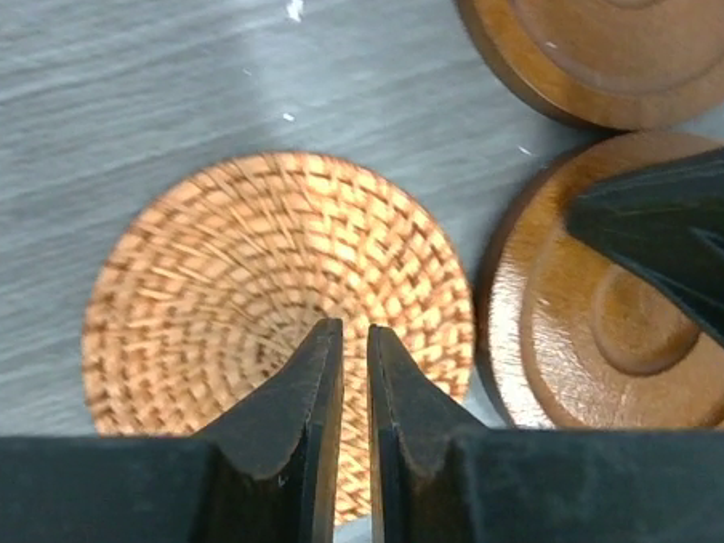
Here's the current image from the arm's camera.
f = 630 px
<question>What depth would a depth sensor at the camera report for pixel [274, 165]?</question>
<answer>approximately 16.4cm</answer>
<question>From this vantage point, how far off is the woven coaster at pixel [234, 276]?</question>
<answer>approximately 16.5cm</answer>
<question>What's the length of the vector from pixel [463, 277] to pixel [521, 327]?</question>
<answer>approximately 2.2cm</answer>
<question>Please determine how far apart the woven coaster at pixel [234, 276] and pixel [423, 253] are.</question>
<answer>approximately 5.2cm</answer>
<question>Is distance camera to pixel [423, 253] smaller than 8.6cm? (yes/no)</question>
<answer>no</answer>
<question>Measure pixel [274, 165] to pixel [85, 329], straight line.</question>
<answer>approximately 6.4cm</answer>
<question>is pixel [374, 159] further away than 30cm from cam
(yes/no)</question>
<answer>no</answer>
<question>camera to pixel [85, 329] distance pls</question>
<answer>approximately 16.1cm</answer>
